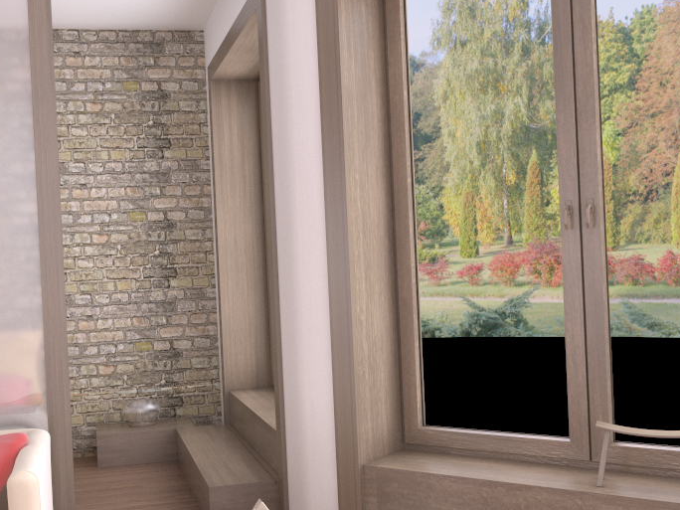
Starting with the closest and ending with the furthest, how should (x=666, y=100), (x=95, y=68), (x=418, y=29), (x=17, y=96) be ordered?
(x=666, y=100) → (x=17, y=96) → (x=418, y=29) → (x=95, y=68)

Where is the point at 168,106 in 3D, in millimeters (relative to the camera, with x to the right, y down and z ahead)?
(-1327, -1146, 6769)

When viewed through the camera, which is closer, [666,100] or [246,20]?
[666,100]

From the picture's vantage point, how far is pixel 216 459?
521 centimetres

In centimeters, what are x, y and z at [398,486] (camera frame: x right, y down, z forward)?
(25, 101, 383)

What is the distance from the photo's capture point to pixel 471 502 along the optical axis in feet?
11.9

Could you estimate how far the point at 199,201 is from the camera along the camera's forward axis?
22.4 ft

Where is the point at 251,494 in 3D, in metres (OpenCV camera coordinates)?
(-0.47, 1.27, 4.63)

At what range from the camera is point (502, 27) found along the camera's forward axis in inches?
155

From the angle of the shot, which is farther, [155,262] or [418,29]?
[155,262]

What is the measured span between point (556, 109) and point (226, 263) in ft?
10.6

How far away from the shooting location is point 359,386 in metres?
3.94

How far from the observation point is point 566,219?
371 cm

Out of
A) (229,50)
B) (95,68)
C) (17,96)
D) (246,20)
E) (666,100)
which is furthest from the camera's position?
(95,68)

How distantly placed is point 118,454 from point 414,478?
309 cm

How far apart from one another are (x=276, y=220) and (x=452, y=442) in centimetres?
142

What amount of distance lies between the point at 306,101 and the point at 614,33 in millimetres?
1335

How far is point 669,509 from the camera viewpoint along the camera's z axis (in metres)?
3.22

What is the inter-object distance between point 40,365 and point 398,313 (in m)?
1.67

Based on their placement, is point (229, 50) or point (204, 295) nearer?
point (229, 50)

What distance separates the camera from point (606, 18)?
368 centimetres

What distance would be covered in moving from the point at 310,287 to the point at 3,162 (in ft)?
4.84

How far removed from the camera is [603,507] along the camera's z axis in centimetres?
334
